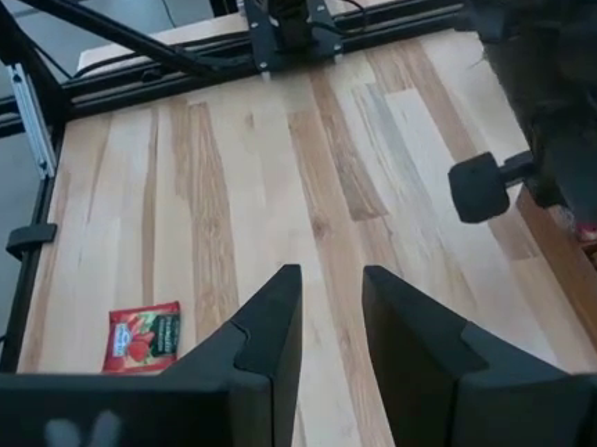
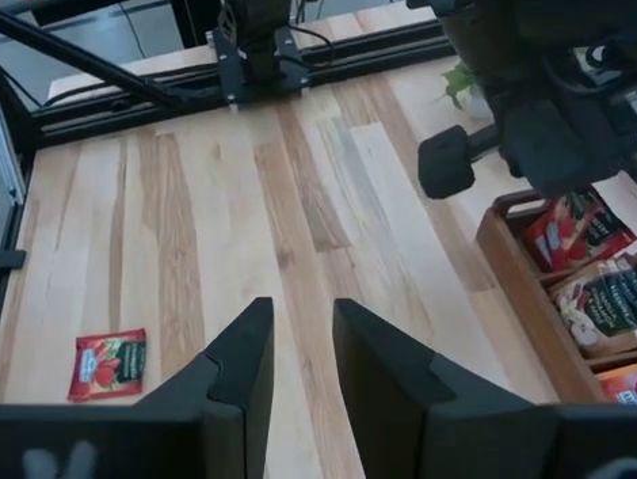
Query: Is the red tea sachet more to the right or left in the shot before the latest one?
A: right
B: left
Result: B: left
